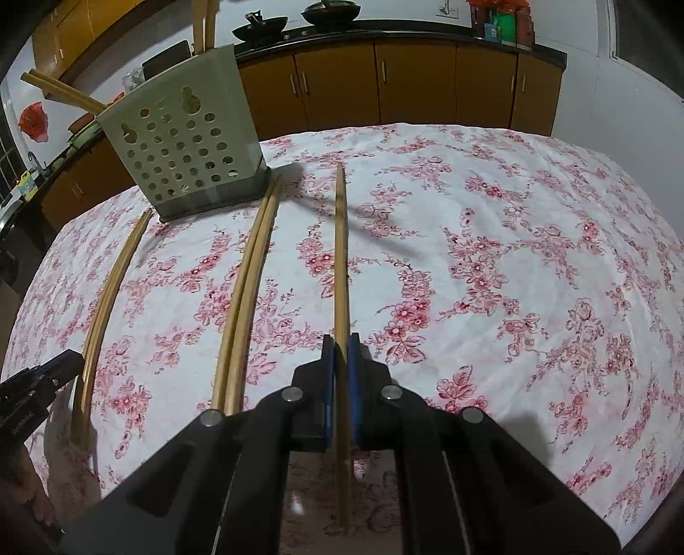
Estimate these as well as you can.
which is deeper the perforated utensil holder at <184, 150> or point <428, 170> point <428, 170>
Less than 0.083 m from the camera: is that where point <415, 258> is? no
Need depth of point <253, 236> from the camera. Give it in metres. 0.192 m
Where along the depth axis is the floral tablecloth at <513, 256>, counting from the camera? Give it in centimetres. 15.4 cm
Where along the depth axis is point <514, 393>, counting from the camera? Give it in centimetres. 10.2 cm
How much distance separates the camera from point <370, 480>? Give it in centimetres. 9.1 cm
